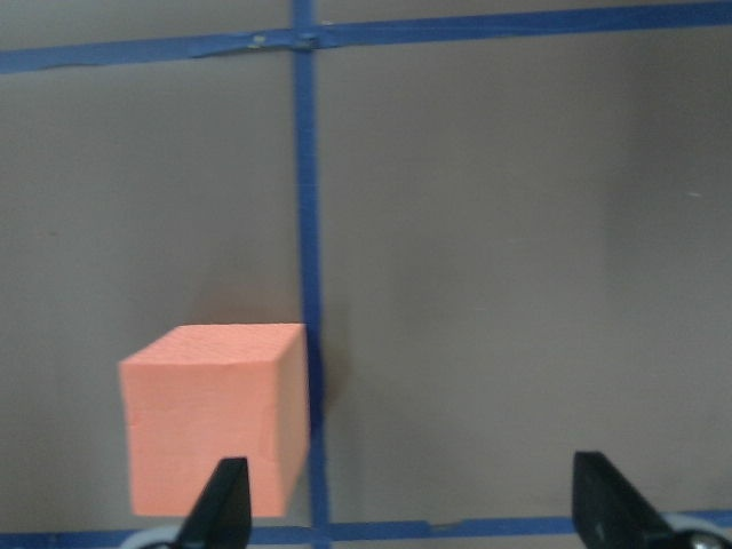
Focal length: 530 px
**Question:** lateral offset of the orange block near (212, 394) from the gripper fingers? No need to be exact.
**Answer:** 8 cm left

